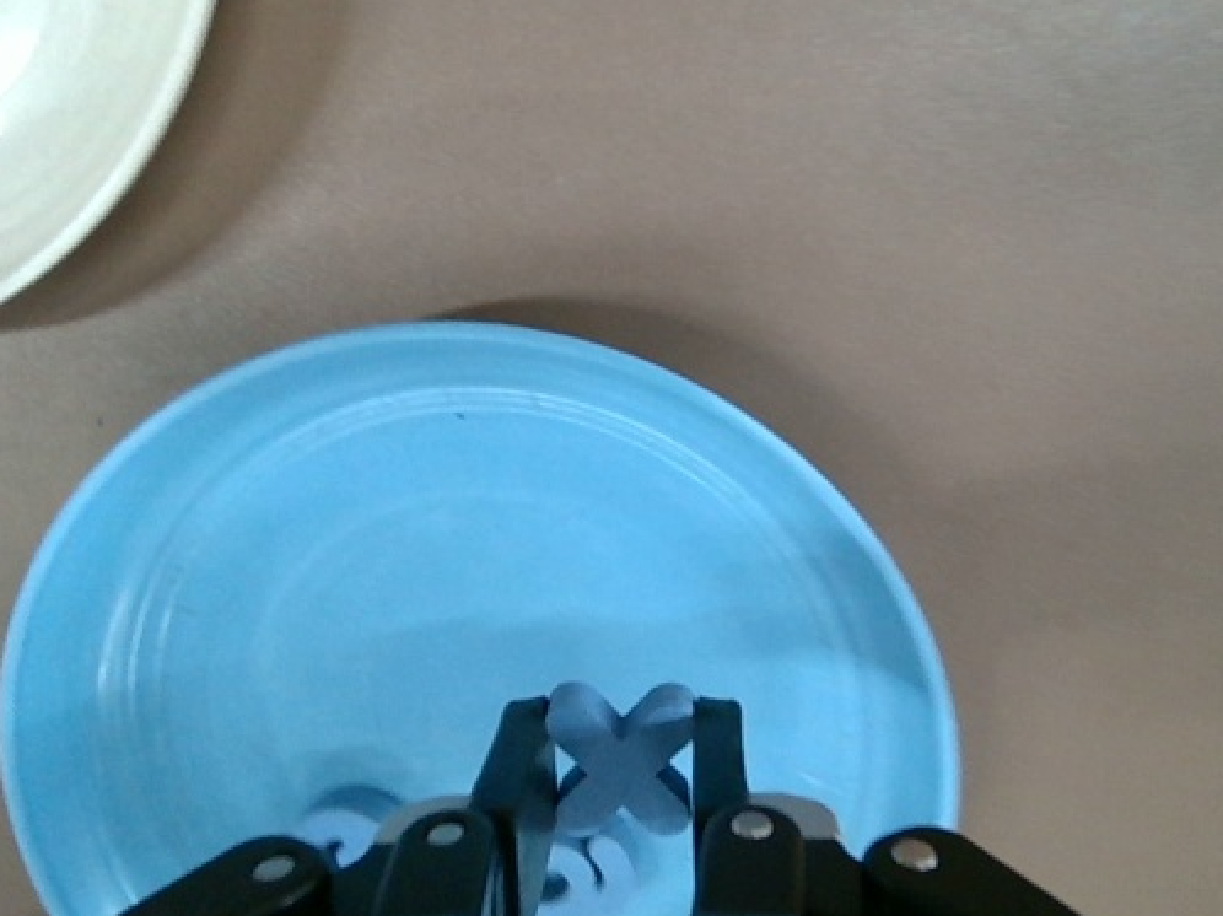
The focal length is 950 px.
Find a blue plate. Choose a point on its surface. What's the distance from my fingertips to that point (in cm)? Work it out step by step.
Where the fingertips would meet: at (620, 752), depth ≈ 16.4 cm
Blue plate: at (391, 531), depth ≈ 20.7 cm
Ahead = object depth - fingertip depth = 20.7 - 16.4 = 4.3 cm
Right of the fingertips ≈ -5.3 cm
Down from the fingertips ≈ -3.3 cm
Total distance = √(ahead² + right² + down²) = √(4.3² + (-5.3)² + (-3.3)²) = 7.6 cm
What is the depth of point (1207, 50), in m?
0.185
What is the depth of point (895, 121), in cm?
18.9
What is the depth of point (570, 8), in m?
0.186
